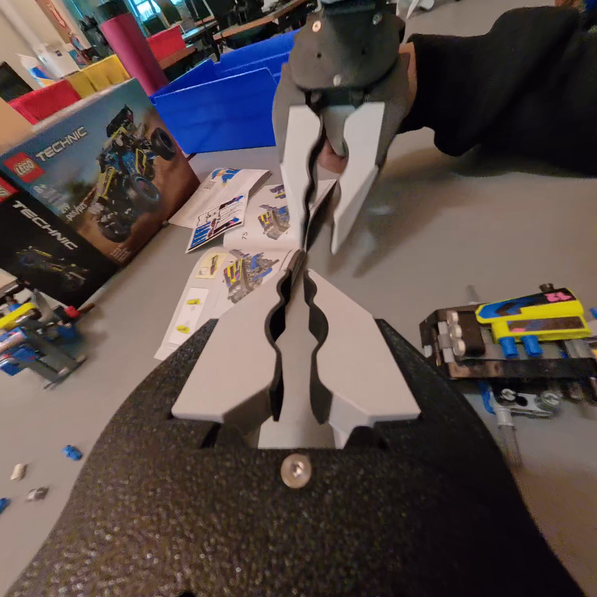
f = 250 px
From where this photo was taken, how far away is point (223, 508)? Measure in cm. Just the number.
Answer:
4.5
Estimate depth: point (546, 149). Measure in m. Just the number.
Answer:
0.216
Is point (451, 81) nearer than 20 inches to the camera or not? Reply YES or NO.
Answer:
YES
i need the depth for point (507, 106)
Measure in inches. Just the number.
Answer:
8.1
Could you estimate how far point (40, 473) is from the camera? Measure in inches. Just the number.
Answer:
7.3
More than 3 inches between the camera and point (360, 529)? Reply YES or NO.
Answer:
NO
